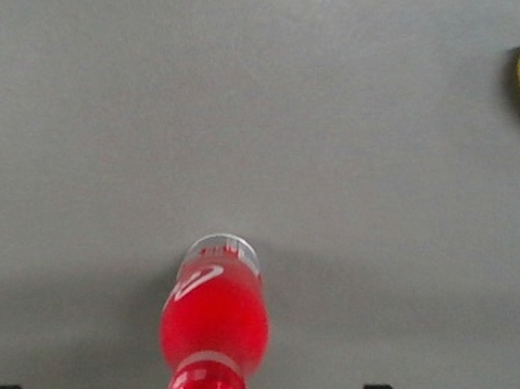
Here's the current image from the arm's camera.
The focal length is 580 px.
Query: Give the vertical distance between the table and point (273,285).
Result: about 0.0 in
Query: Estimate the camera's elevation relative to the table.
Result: about 14.2 in
